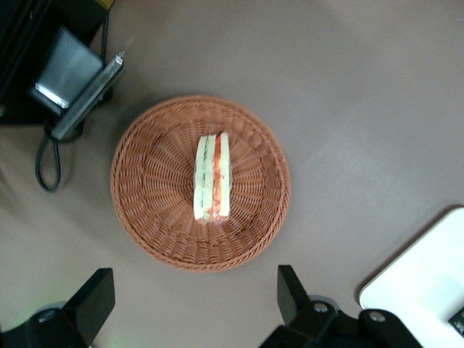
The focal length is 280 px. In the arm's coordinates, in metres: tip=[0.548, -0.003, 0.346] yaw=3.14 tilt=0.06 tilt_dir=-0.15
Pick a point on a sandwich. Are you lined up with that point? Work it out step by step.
Sandwich: pixel (212, 177)
Spot straight below the gripper: (236, 178)
Error right in the picture ~ -0.031 m
Error up in the picture ~ 0.013 m
Picture right, in the arm's axes = (cos(yaw), sin(yaw)) = (cos(3.14), sin(3.14)) = (-1.000, 0.002)
Picture up, in the arm's axes = (-sin(yaw), cos(yaw)) = (-0.002, -1.000)
Move = error right * picture right + error up * picture up = -0.031 * (-1.000, 0.002) + 0.013 * (-0.002, -1.000) = (0.031, -0.013) m
Goal = tip + move = (0.548, -0.003) + (0.031, -0.013) = (0.579, -0.016) m
Length of the move = sqrt(0.031**2 + (-0.013)**2) = 0.034 m
Lined up (within 0.02 m)? 0.034 >= 0.02, so no
